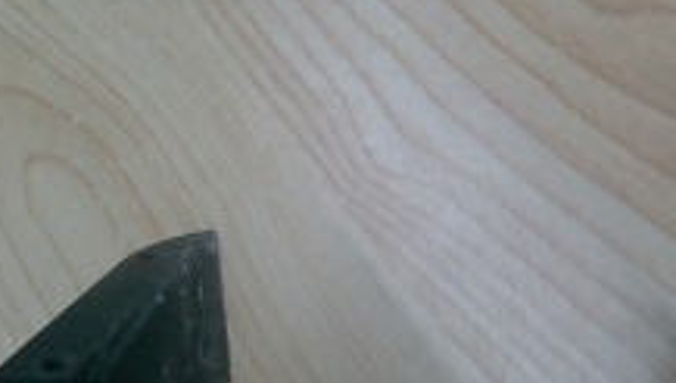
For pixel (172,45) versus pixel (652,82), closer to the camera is pixel (652,82).
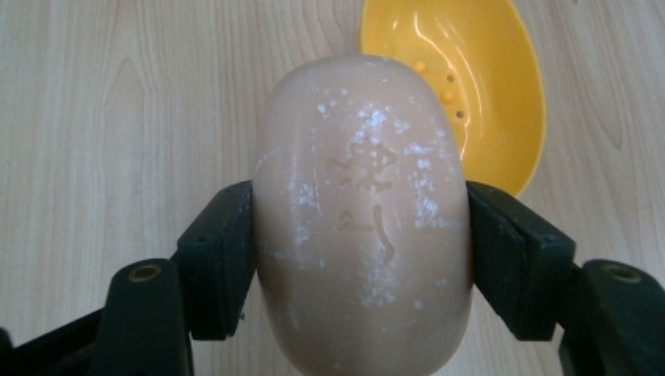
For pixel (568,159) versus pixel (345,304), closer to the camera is pixel (345,304).
